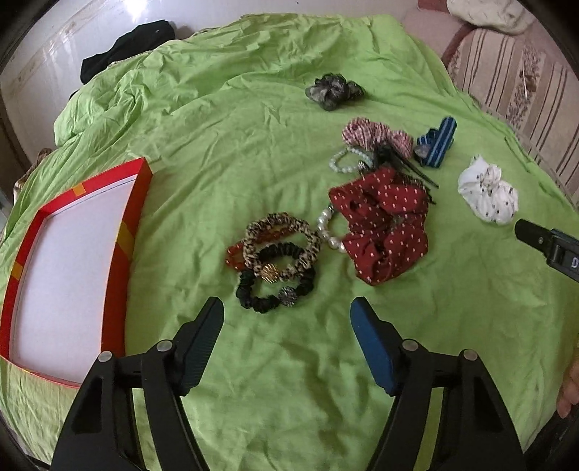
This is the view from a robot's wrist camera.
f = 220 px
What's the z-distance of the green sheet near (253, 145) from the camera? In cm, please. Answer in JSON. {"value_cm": 25.7}
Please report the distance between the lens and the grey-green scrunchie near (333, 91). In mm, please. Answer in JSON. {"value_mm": 310}
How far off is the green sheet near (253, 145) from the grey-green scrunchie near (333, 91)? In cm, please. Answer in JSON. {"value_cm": 18.9}
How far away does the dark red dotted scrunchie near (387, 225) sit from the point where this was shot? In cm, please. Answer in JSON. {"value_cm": 15.4}
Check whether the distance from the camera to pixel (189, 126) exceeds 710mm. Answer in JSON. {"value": false}
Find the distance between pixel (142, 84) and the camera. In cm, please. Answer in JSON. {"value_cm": 32.9}
